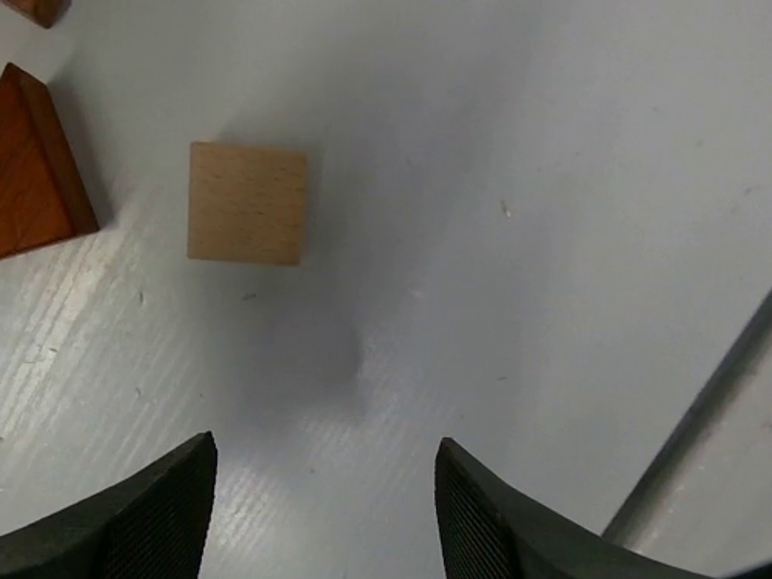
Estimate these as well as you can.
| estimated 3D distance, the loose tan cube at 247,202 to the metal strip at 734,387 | 198 millimeters. |
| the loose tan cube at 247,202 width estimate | 30 millimeters. |
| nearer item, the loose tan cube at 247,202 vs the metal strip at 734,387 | The loose tan cube. |
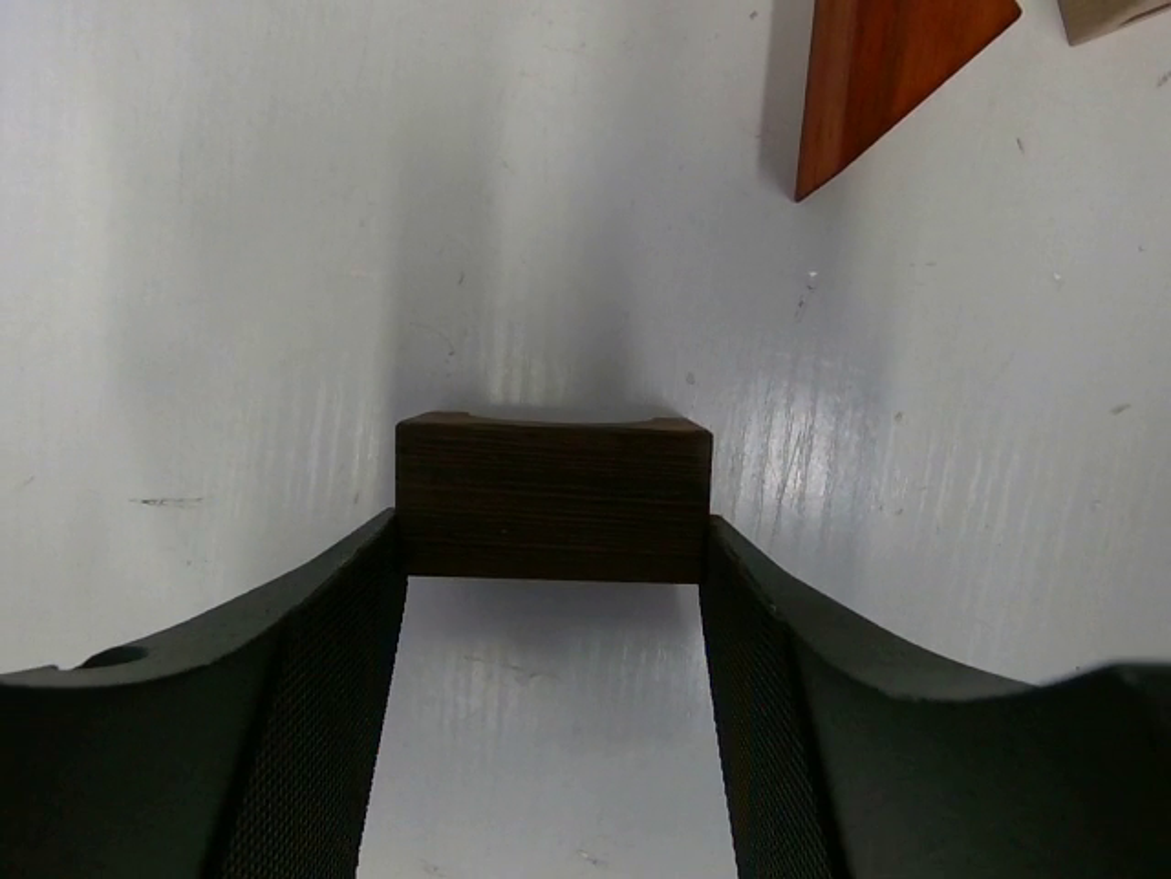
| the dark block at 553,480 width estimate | 29 millimeters. |
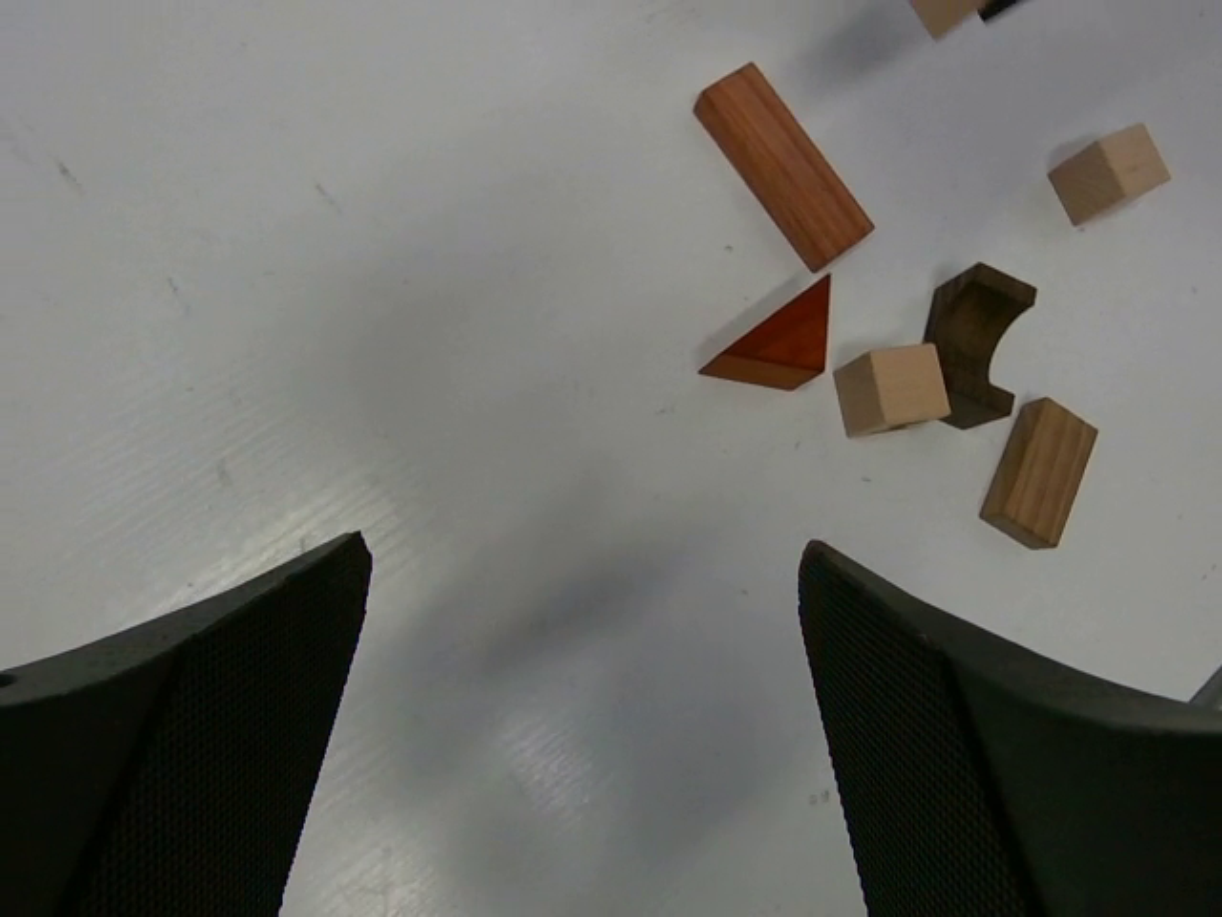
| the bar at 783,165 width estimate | 32 millimeters. |
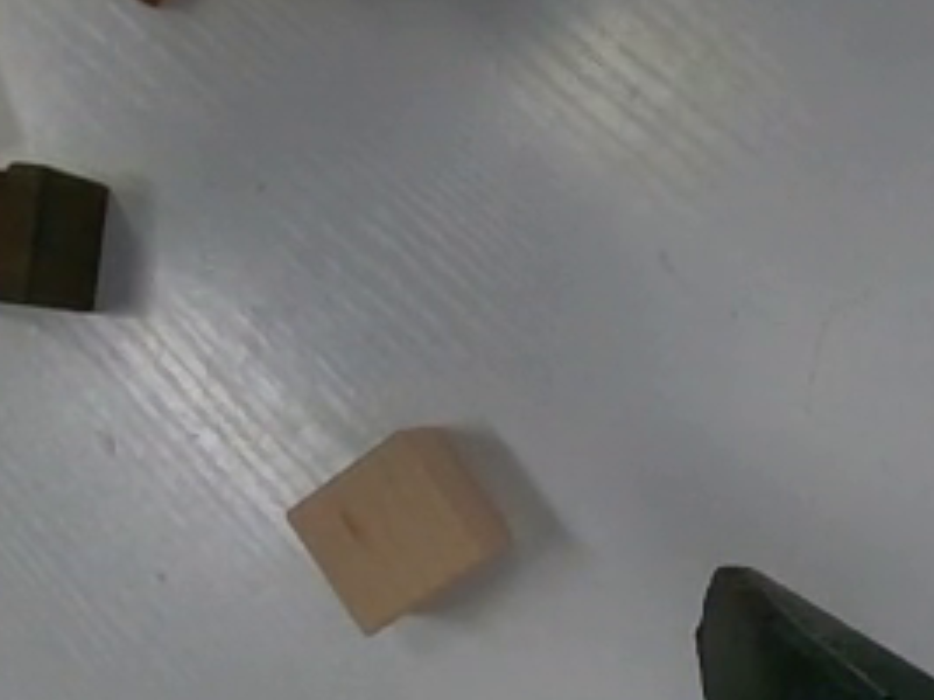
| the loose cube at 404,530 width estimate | 34 millimeters. |
